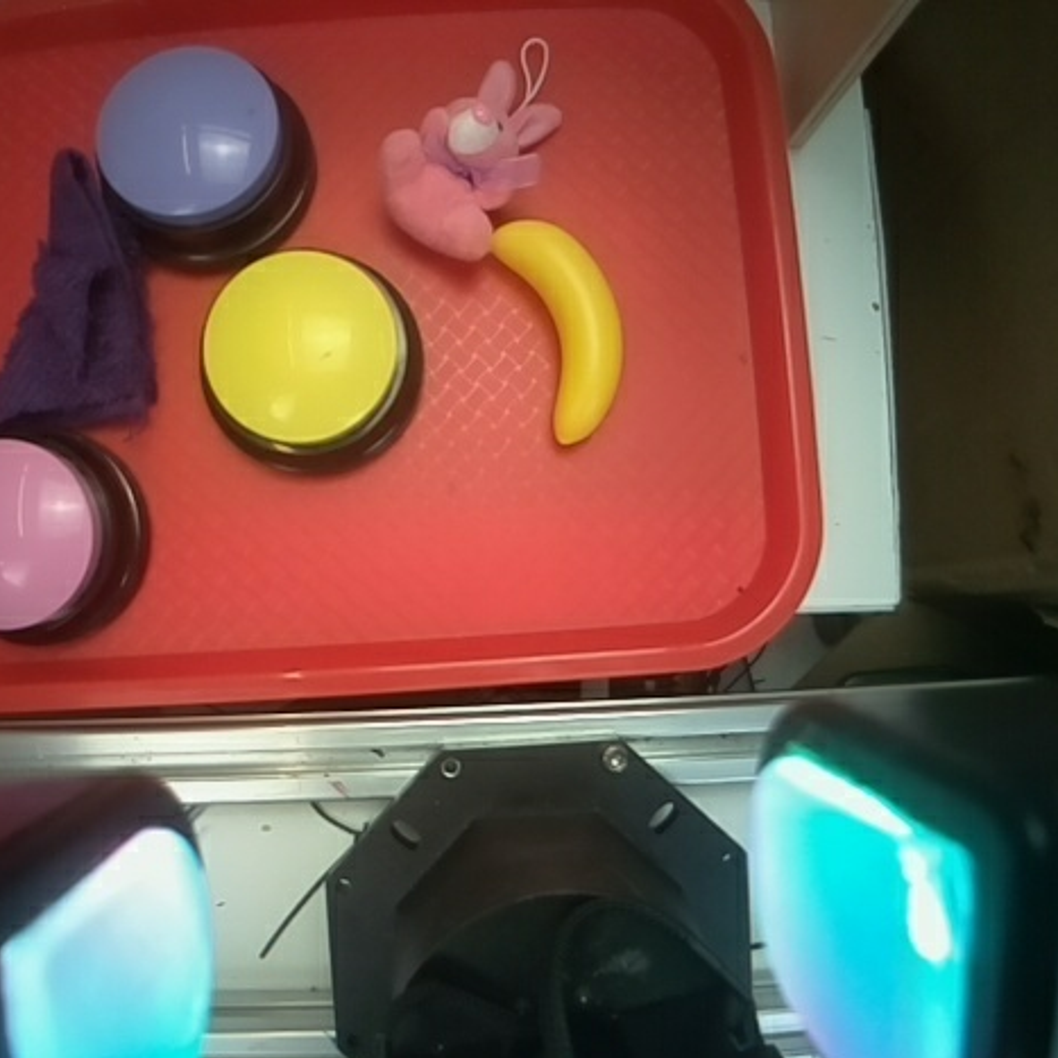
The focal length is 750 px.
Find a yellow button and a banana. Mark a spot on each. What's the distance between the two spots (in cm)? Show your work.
Yellow button: at (304, 345), depth: about 28.2 cm
Banana: at (535, 250), depth: about 30.2 cm
Gap in the image plane: about 10.0 cm
Depth gap = 30.2 - 28.2 = 2.0 cm
Total distance = sqrt(gap in the image plane^2 + depth gap^2) = sqrt(10.0^2 + 2.0^2) = 10.2 cm
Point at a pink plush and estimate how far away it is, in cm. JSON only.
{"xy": [481, 134], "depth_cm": 28.4}
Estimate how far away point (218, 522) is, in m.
0.31
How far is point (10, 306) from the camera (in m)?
0.32
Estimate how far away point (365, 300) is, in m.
0.28
